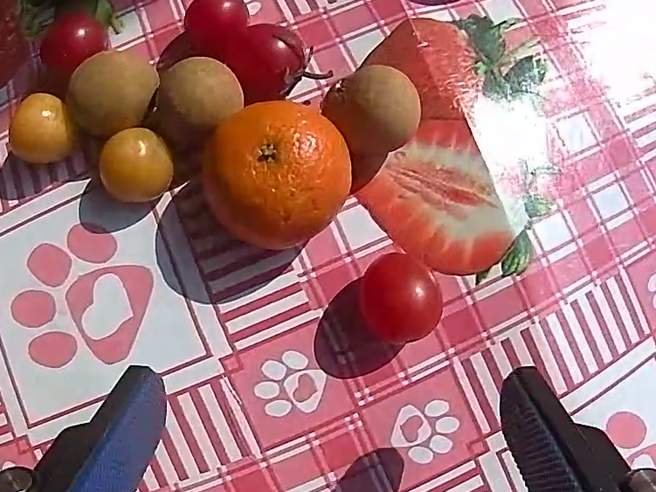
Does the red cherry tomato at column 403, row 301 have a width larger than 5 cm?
No
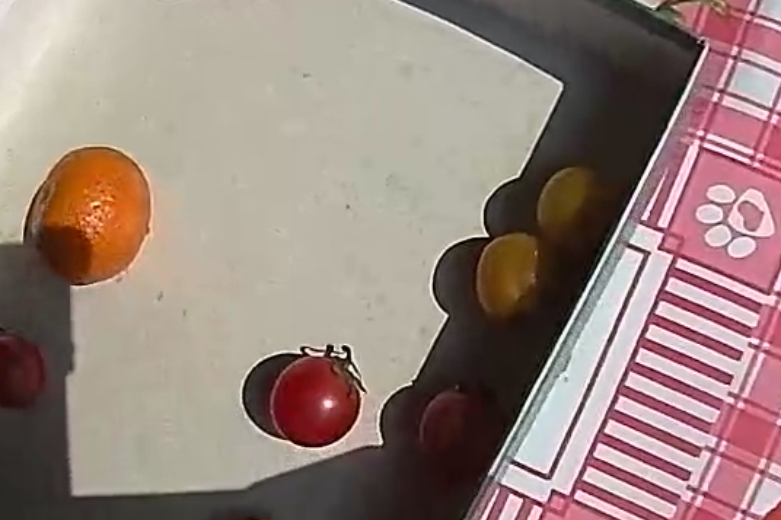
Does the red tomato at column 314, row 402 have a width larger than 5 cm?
No
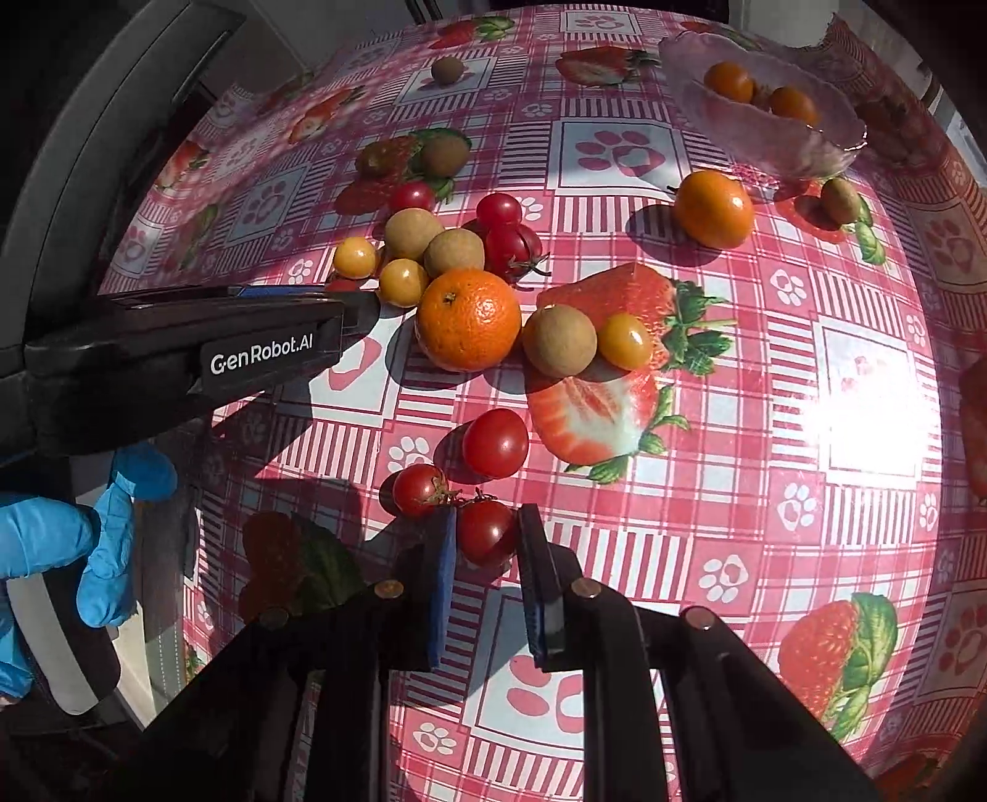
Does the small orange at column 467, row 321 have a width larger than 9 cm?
No
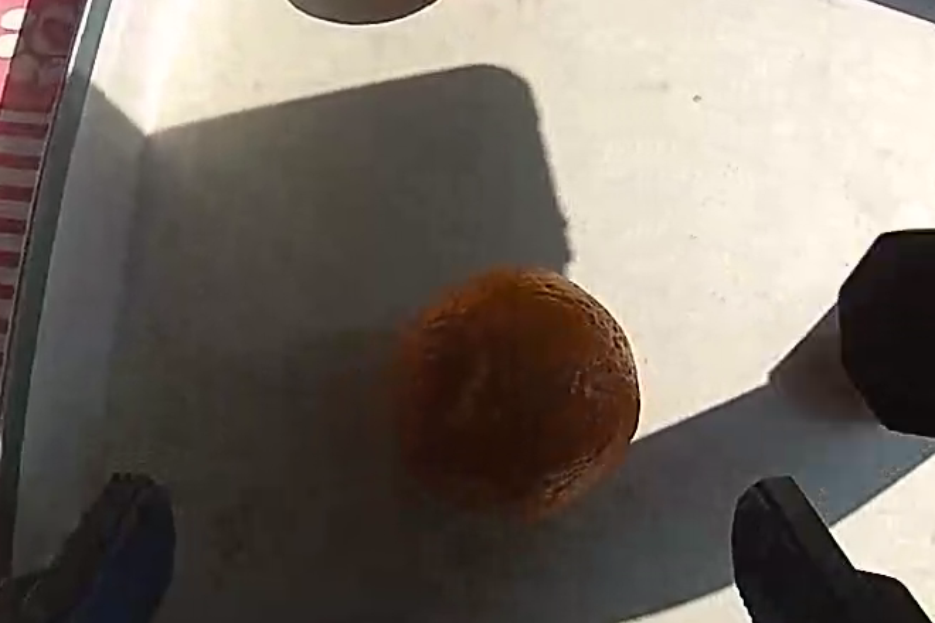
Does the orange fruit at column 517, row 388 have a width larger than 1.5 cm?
Yes
